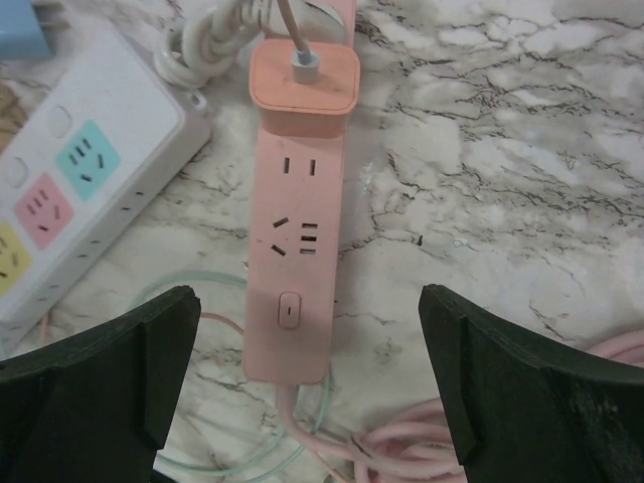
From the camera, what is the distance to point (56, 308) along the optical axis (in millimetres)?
269

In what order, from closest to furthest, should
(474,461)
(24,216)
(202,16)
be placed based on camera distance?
1. (474,461)
2. (202,16)
3. (24,216)

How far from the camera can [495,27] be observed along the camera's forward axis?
0.673 ft

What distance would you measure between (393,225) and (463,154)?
0.053m

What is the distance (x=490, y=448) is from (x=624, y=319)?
162 mm

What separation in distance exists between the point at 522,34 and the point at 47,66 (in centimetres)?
29.2

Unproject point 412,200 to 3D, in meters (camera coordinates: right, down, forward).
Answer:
(0.048, -0.024, 0.219)

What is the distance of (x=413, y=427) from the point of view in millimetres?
209

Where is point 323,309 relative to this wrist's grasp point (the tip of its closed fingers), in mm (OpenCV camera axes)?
(5, 13, 46)

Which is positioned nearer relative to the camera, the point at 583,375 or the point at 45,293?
the point at 583,375

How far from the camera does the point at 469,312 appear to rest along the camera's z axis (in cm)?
11.0

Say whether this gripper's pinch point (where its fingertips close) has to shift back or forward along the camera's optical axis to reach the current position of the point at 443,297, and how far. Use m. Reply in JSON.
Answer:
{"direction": "back", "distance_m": 0.022}

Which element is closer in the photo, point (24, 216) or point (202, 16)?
point (202, 16)

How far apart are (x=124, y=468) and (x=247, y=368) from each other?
0.103 meters

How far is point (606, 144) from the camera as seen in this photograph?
0.199 meters

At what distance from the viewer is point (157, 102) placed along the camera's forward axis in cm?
20.7

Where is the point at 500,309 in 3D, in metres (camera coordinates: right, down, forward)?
(0.096, 0.036, 0.214)

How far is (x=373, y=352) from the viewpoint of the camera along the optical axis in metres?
0.229

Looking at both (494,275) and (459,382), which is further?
(494,275)

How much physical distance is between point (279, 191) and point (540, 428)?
0.494ft

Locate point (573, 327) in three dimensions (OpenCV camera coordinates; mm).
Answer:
(132, 44, 207)

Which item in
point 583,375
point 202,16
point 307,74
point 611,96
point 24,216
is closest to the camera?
point 583,375

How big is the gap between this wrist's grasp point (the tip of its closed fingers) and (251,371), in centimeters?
7.2

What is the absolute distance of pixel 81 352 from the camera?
85mm

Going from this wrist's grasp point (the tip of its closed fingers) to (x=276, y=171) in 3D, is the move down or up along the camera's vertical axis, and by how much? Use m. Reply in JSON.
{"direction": "up", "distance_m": 0.055}

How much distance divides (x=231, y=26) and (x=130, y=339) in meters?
0.145

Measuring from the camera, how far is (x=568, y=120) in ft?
0.661
